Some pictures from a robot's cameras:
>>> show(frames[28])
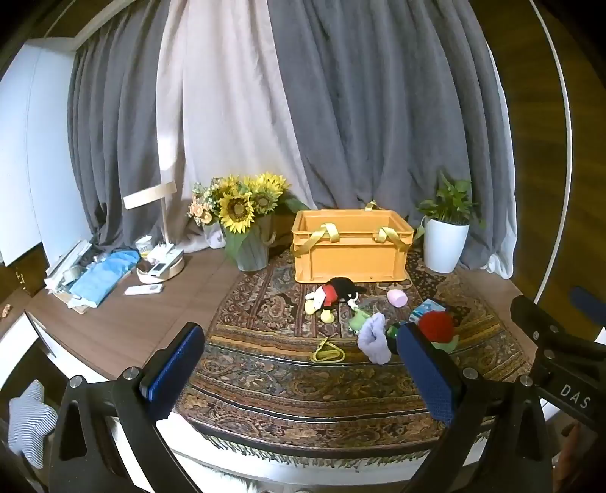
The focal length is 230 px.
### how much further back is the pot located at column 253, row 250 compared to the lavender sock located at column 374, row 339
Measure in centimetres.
Something like 28.1 cm.

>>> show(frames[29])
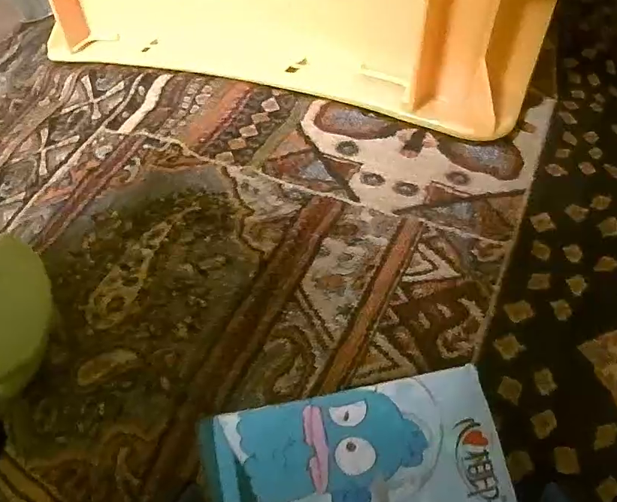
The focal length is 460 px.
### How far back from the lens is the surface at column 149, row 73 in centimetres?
Its depth is about 23.9 cm.

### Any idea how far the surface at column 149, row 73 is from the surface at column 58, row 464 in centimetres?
Straight line: 20.3 cm.

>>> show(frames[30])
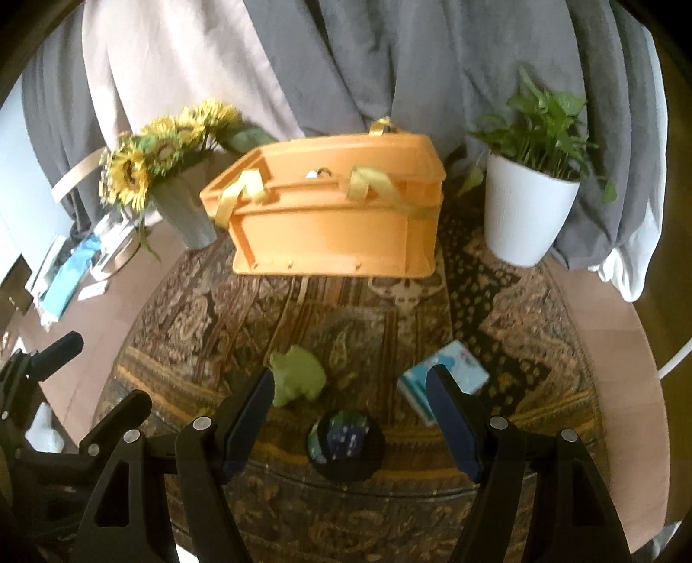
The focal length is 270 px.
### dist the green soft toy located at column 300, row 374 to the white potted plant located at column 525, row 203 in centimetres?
It comes to 32.7 cm.

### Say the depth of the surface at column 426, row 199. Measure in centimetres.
Roughly 24.9 cm from the viewpoint.

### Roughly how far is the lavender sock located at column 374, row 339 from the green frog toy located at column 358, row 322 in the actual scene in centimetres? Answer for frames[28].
My estimate is 6.4 cm.

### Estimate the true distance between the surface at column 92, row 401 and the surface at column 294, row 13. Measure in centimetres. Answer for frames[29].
It's about 17.3 cm.

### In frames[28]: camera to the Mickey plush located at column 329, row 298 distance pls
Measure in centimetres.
Roughly 44.8 cm from the viewpoint.

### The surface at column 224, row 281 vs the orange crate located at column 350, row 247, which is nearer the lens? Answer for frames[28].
the orange crate located at column 350, row 247

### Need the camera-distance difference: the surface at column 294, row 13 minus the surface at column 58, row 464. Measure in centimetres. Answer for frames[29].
By about 6.5 cm.

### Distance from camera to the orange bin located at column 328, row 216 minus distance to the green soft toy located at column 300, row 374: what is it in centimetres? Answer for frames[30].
6.0 cm behind.

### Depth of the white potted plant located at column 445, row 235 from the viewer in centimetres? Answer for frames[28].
53.8 cm.

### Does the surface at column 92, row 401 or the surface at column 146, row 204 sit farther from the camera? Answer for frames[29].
I think the surface at column 146, row 204.

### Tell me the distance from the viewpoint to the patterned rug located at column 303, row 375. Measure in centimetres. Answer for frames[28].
Looks like 34.8 cm.

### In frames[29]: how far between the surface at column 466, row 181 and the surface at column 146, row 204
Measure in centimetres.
Roughly 12.9 cm in a straight line.

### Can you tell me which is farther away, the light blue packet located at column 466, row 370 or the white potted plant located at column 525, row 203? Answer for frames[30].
That's the white potted plant.

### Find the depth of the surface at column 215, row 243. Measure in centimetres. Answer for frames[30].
Depth: 45.6 cm.

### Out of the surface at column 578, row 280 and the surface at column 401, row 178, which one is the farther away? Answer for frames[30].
The surface at column 578, row 280 is the farther one.

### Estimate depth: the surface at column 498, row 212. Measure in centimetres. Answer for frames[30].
It's about 31.4 cm away.

